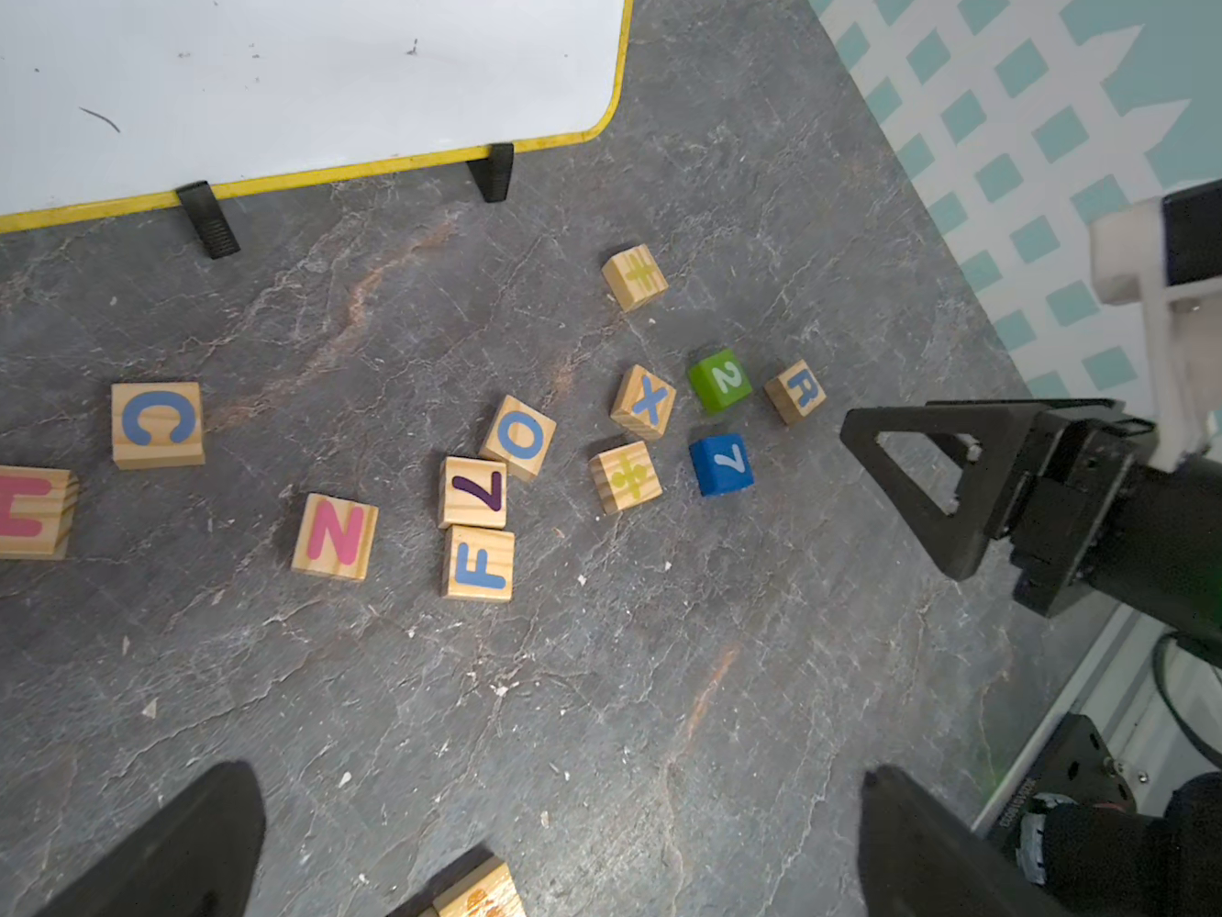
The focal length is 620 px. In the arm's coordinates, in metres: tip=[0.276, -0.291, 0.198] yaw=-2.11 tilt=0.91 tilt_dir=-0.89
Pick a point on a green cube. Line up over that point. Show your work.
Green cube: at (720, 383)
Spot straight below the gripper: (369, 741)
Error right in the image ≈ 0.184 m
Error up in the image ≈ 0.183 m
Image right, in the arm's axes = (cos(yaw), sin(yaw)) = (cos(-2.11), sin(-2.11)) = (-0.513, -0.858)
Image up, in the arm's axes = (-sin(yaw), cos(yaw)) = (0.858, -0.513)
Move = error right · image right + error up · image up = 0.184 · (-0.513, -0.858) + 0.183 · (0.858, -0.513) = (0.063, -0.252) m
Goal = tip + move = (0.276, -0.291) + (0.063, -0.252) = (0.339, -0.543) m
Length of the move = √(0.063² + (-0.252)²) = 0.260 m
Lined up to begin with (within 0.02 m)? 0.260 ≥ 0.02, so no
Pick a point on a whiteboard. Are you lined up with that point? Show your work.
Whiteboard: at (16, 65)
Spot straight below the gripper: (369, 741)
Error right in the image ≈ -0.149 m
Error up in the image ≈ 0.206 m
Image right, in the arm's axes = (cos(yaw), sin(yaw)) = (cos(-2.11), sin(-2.11)) = (-0.513, -0.858)
Image up, in the arm's axes = (-sin(yaw), cos(yaw)) = (0.858, -0.513)
Move = error right · image right + error up · image up = -0.149 · (-0.513, -0.858) + 0.206 · (0.858, -0.513) = (0.253, 0.022) m
Goal = tip + move = (0.276, -0.291) + (0.253, 0.022) = (0.529, -0.269) m
Length of the move = √(0.253² + 0.022²) = 0.254 m
Lined up (within 0.02 m)? 0.254 ≥ 0.02, so no
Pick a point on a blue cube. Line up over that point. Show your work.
Blue cube: at (720, 455)
Spot straight below the gripper: (369, 741)
Error right in the image ≈ 0.180 m
Error up in the image ≈ 0.139 m
Image right, in the arm's axes = (cos(yaw), sin(yaw)) = (cos(-2.11), sin(-2.11)) = (-0.513, -0.858)
Image up, in the arm's axes = (-sin(yaw), cos(yaw)) = (0.858, -0.513)
Move = error right · image right + error up · image up = 0.180 · (-0.513, -0.858) + 0.139 · (0.858, -0.513) = (0.027, -0.226) m
Goal = tip + move = (0.276, -0.291) + (0.027, -0.226) = (0.303, -0.517) m
Length of the move = √(0.027² + (-0.226)²) = 0.228 m
Lined up to begin with (within 0.02 m)? 0.228 ≥ 0.02, so no
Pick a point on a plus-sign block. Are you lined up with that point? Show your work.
Plus-sign block: at (622, 471)
Spot straight below the gripper: (369, 741)
Error right in the image ≈ 0.116 m
Error up in the image ≈ 0.122 m
Image right, in the arm's axes = (cos(yaw), sin(yaw)) = (cos(-2.11), sin(-2.11)) = (-0.513, -0.858)
Image up, in the arm's axes = (-sin(yaw), cos(yaw)) = (0.858, -0.513)
Move = error right · image right + error up · image up = 0.116 · (-0.513, -0.858) + 0.122 · (0.858, -0.513) = (0.045, -0.162) m
Goal = tip + move = (0.276, -0.291) + (0.045, -0.162) = (0.321, -0.453) m
Length of the move = √(0.045² + (-0.162)²) = 0.168 m
Lined up (within 0.02 m)? 0.168 ≥ 0.02, so no
